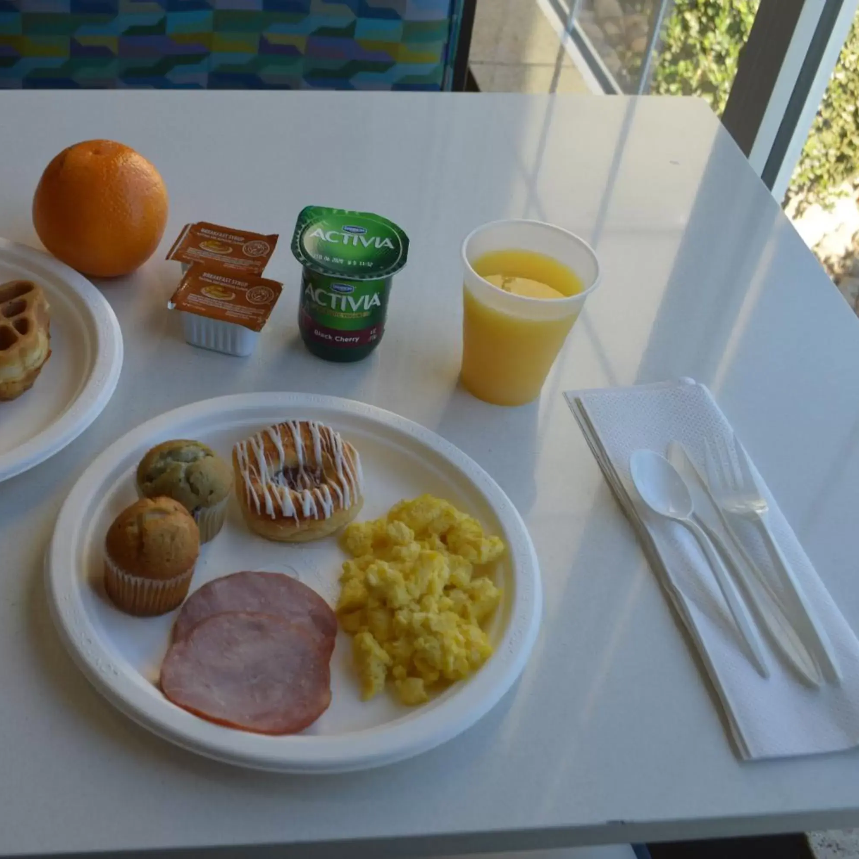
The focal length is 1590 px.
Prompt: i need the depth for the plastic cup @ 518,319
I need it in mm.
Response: 865 millimeters

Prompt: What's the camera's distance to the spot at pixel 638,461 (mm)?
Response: 859 millimeters

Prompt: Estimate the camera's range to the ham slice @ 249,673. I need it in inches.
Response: 29.7 inches

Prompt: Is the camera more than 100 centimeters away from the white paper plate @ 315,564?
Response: nope

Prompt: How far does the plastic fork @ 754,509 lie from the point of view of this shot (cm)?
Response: 83.7 centimeters

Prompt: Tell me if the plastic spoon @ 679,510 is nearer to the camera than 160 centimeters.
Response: yep

